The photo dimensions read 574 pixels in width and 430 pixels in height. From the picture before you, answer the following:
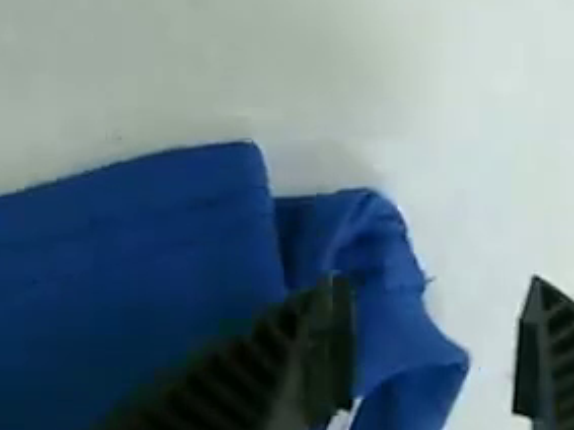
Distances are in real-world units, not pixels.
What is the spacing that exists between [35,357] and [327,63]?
0.225 ft

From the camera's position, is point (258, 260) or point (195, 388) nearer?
point (195, 388)

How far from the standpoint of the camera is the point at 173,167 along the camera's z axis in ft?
0.521

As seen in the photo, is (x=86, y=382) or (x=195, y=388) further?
(x=86, y=382)

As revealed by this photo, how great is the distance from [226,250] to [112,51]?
0.040 m

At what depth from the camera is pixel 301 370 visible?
11.8cm

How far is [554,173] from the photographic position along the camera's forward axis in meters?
0.160

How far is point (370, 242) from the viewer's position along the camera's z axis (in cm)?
15.9

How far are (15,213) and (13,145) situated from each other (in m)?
0.013

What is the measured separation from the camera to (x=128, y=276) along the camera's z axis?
0.156 metres

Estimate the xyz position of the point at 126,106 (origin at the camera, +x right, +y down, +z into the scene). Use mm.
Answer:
(-27, -19, 162)

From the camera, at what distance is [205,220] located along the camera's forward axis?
0.509ft

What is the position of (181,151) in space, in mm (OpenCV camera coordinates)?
(-18, -11, 161)

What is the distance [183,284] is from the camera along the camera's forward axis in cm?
15.5

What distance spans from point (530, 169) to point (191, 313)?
0.064 meters

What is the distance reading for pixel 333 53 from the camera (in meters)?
0.158

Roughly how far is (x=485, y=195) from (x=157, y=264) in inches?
2.29

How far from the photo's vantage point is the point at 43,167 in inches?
6.49

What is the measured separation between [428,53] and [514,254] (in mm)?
40

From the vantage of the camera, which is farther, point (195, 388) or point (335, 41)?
point (335, 41)

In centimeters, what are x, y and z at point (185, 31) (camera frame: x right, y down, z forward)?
(-1.7, -3.2, 15.9)
